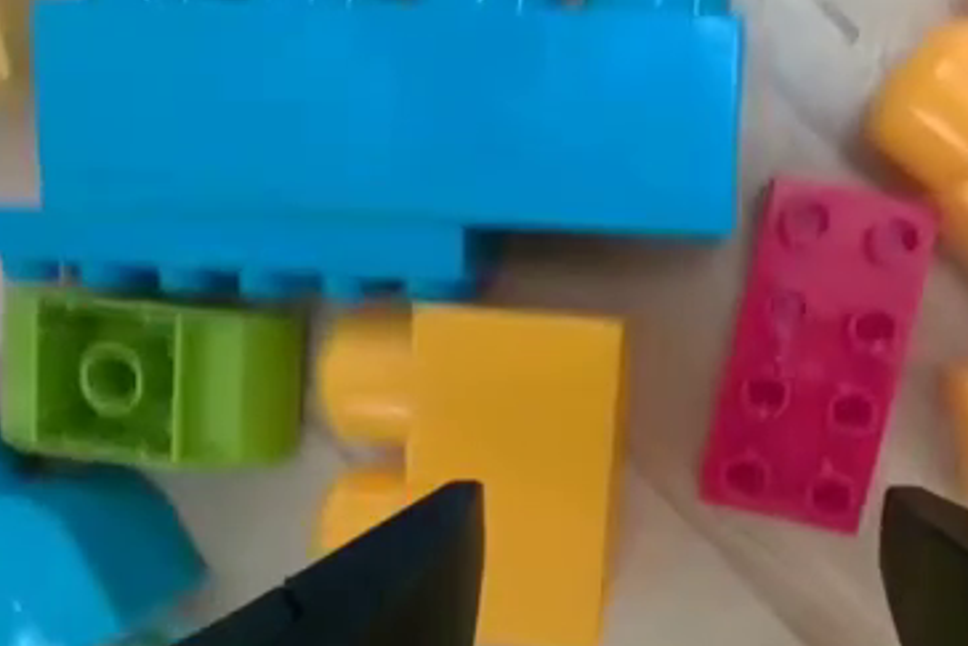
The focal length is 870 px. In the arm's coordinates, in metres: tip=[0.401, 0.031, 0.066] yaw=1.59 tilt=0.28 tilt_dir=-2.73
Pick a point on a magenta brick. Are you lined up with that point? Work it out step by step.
Magenta brick: pixel (817, 354)
Where the gripper would land: (694, 422)
Error right in the image ≈ 0.022 m
Error up in the image ≈ 0.017 m
Image right, in the arm's axes = (cos(yaw), sin(yaw)) = (cos(1.59), sin(1.59)) = (-0.019, 1.000)
Image up, in the arm's axes = (-sin(yaw), cos(yaw)) = (-1.000, -0.019)
Move = error right × image right + error up × image up = 0.022 × (-0.019, 1.000) + 0.017 × (-1.000, -0.019) = (-0.017, 0.022) m
Target = tip + move = (0.401, 0.031) + (-0.017, 0.022) = (0.384, 0.053) m
Length of the move = √((-0.017)² + 0.022²) = 0.028 m
Lined up (within 0.02 m)? 0.028 ≥ 0.02, so no
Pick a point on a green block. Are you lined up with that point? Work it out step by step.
Green block: pixel (126, 381)
Where the gripper would land: (694, 422)
Error right in the image ≈ -0.117 m
Error up in the image ≈ 0.009 m
Image right, in the arm's axes = (cos(yaw), sin(yaw)) = (cos(1.59), sin(1.59)) = (-0.019, 1.000)
Image up, in the arm's axes = (-sin(yaw), cos(yaw)) = (-1.000, -0.019)
Move = error right × image right + error up × image up = -0.117 × (-0.019, 1.000) + 0.009 × (-1.000, -0.019) = (-0.007, -0.117) m
Target = tip + move = (0.401, 0.031) + (-0.007, -0.117) = (0.394, -0.086) m
Length of the move = √((-0.007)² + (-0.117)²) = 0.117 m
Lined up (within 0.02 m)? 0.117 ≥ 0.02, so no
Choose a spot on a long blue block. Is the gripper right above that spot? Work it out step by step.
Long blue block: pixel (392, 86)
Where the gripper would land: (694, 422)
Error right in the image ≈ -0.053 m
Error up in the image ≈ 0.064 m
Image right, in the arm's axes = (cos(yaw), sin(yaw)) = (cos(1.59), sin(1.59)) = (-0.019, 1.000)
Image up, in the arm's axes = (-sin(yaw), cos(yaw)) = (-1.000, -0.019)
Move = error right × image right + error up × image up = -0.053 × (-0.019, 1.000) + 0.064 × (-1.000, -0.019) = (-0.063, -0.054) m
Target = tip + move = (0.401, 0.031) + (-0.063, -0.054) = (0.338, -0.023) m
Length of the move = √((-0.063)² + (-0.054)²) = 0.083 m
Lined up (within 0.02 m)? 0.083 ≥ 0.02, so no
